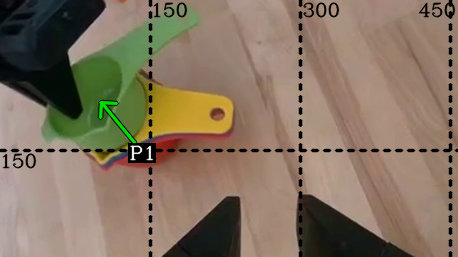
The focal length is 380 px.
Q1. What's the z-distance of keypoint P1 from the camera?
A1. 28.1 cm

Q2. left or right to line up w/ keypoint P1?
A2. left

